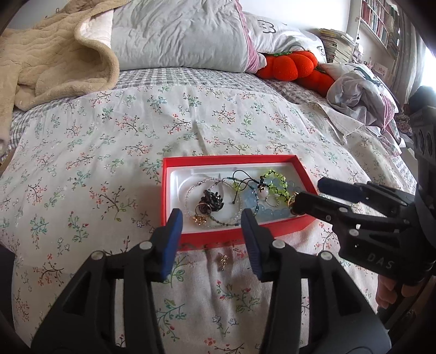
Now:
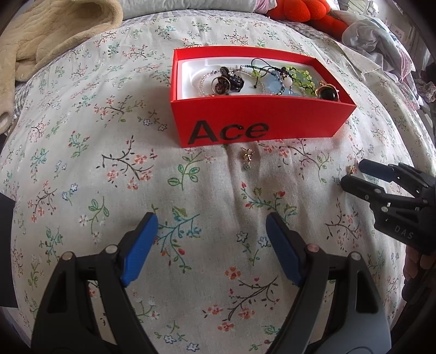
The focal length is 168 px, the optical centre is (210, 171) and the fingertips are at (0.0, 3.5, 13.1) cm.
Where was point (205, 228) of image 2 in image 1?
[189, 313]
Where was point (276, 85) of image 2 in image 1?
[253, 201]
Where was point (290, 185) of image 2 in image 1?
[256, 283]
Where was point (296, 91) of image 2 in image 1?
[271, 201]
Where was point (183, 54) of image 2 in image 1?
[172, 161]
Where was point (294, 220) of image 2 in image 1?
[257, 308]
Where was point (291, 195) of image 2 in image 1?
[256, 290]
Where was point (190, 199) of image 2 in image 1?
[177, 294]
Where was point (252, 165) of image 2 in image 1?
[226, 268]
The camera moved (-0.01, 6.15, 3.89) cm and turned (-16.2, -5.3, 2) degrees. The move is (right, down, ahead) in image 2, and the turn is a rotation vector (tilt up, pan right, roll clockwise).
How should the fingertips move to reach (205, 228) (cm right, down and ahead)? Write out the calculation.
Same point in image 1: (189, 313)
Lens distortion: too large to triangulate
Depth by eye ≈ 12.1 cm
Right of the camera = (x - centre x) × depth / focal length = (205 - 210) × 12.1 / 168 = -0.4 cm
Down from the camera = (y - centre y) × depth / focal length = (228 - 171) × 12.1 / 168 = 4.1 cm
From the fingertips = (right, down, depth) - fingertips = (-0.4, 4.1, 12.1) - (0.0, 3.5, 13.1) = (-0.4, 0.6, -1.0) cm
Between the fingers? yes
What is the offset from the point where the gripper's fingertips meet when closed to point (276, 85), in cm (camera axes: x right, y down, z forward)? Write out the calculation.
Same point in image 1: (253, 201)
Lens distortion: too large to triangulate
Depth by eye ≈ 13.2 cm
Right of the camera ≈ 6.1 cm
Down from the camera ≈ -8.0 cm
From the fingertips = (right, down, depth) - fingertips = (6.1, -8.0, 13.2) - (0.0, 3.5, 13.1) = (6.1, -11.5, 0.1) cm
Between the fingers? no
